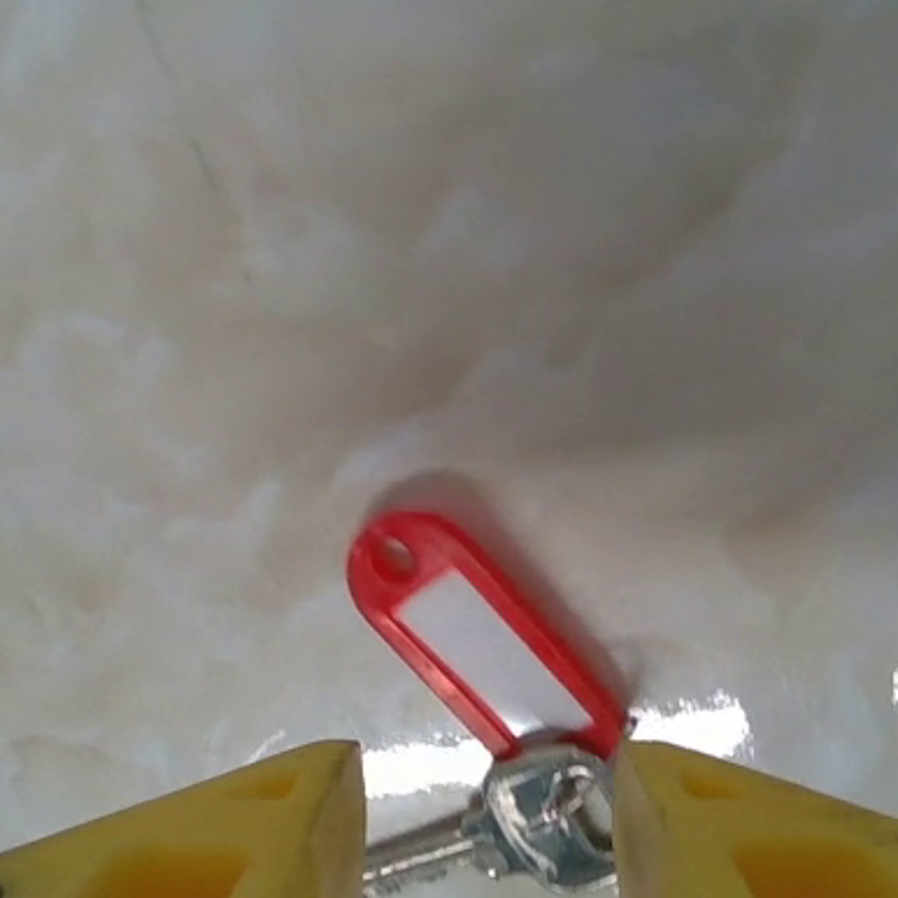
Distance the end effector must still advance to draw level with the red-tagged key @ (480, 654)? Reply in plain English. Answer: Something like 1.4 inches.
